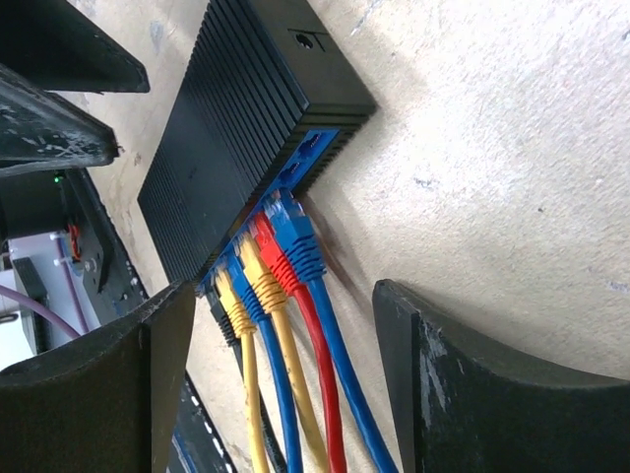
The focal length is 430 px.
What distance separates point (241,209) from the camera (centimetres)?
16.3

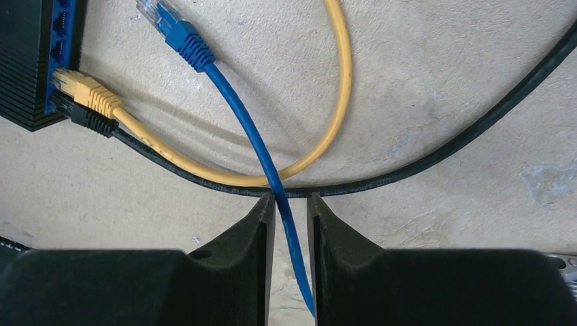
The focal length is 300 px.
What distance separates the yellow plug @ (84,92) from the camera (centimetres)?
15.4

